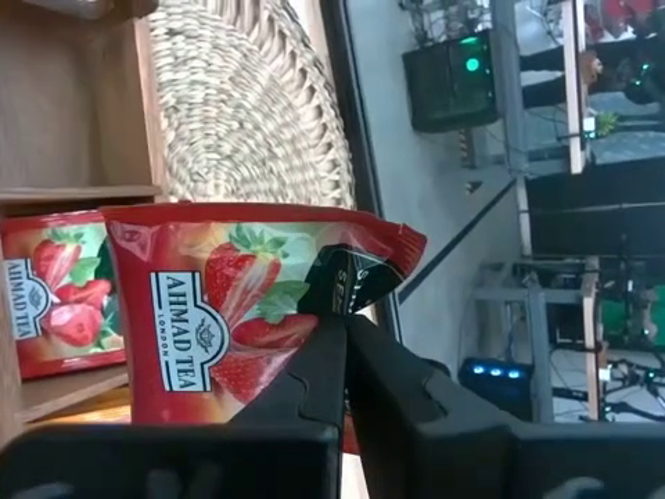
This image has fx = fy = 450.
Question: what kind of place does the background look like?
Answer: It looks like an indoor lab or workshop with a grey floor, workbenches and equipment.

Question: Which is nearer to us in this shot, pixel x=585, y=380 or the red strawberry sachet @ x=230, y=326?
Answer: the red strawberry sachet @ x=230, y=326

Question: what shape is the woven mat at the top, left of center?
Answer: It looks round, though only part of it is in view.

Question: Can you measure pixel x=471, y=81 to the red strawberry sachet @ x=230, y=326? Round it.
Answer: about 2.7 m

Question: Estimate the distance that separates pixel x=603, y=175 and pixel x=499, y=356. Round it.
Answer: about 1.7 m

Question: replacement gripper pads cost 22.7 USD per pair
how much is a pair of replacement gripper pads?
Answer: A pair of replacement gripper pads costs 22.7 USD.

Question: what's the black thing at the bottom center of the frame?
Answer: It's the robot's gripper.

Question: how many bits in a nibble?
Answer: 4 bits

